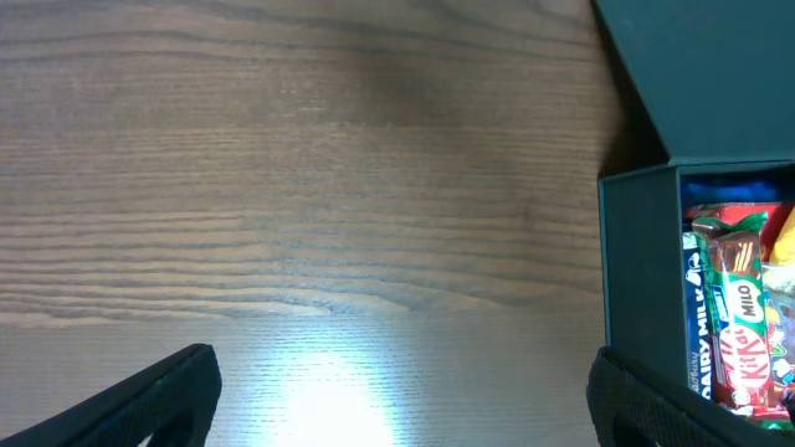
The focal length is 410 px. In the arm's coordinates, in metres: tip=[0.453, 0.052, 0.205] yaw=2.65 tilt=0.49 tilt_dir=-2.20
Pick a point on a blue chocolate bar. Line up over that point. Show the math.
Blue chocolate bar: at (699, 348)
Spot straight below the gripper: (378, 277)
Offset right in the image ≈ 0.206 m
Offset up in the image ≈ -0.040 m
Image right, in the arm's axes = (cos(yaw), sin(yaw)) = (cos(2.65), sin(2.65)) = (-0.882, 0.472)
Image up, in the arm's axes = (-sin(yaw), cos(yaw)) = (-0.472, -0.882)
Move = offset right * image right + offset up * image up = 0.206 * (-0.882, 0.472) + (-0.040) * (-0.472, -0.882) = (-0.163, 0.133) m
New position = tip + move = (0.453, 0.052) + (-0.163, 0.133) = (0.290, 0.185) m
Distance to move = sqrt((-0.163)^2 + 0.133^2) = 0.210 m
Lined up before the move (within 0.02 m)? 0.210 >= 0.02, so no
